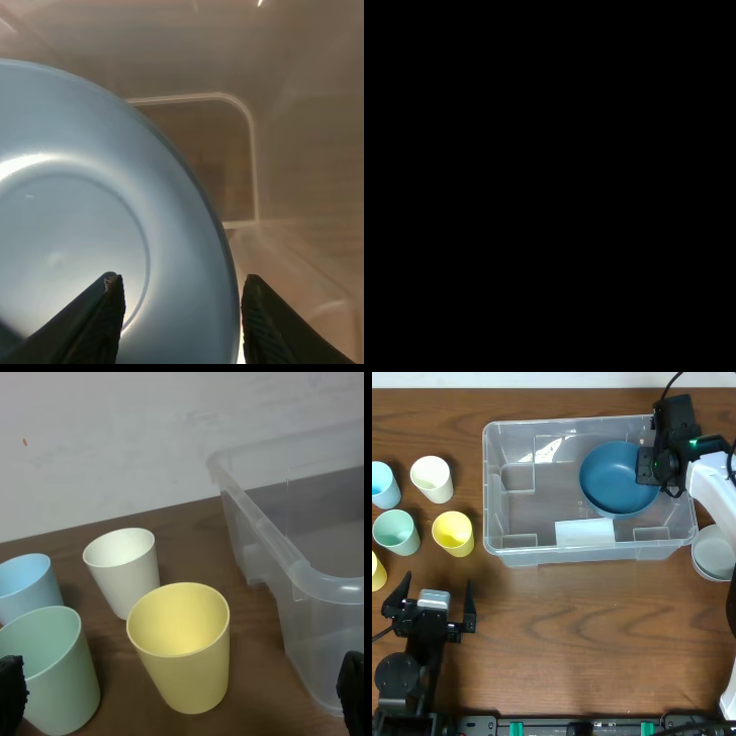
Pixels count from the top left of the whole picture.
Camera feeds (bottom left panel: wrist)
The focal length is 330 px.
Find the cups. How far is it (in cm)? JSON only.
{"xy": [178, 691], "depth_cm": 23.6}
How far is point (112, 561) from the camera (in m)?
0.368
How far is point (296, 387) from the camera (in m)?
0.520
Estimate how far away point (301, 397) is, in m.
0.528
